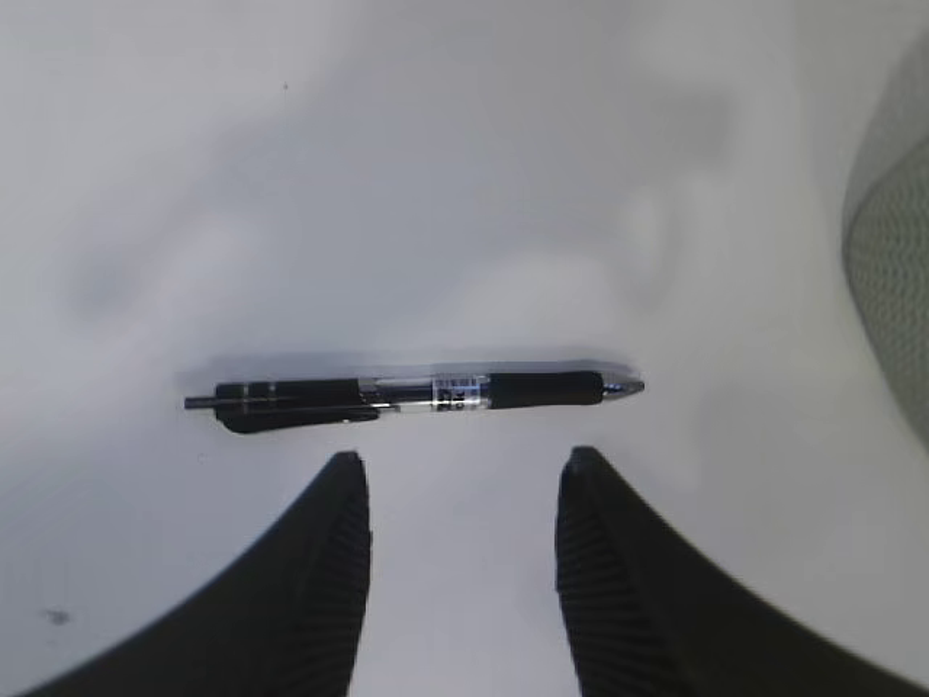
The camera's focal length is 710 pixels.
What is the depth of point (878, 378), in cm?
26.5
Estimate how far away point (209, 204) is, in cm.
21.4
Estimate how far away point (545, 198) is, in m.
0.232
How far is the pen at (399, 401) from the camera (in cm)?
22.9
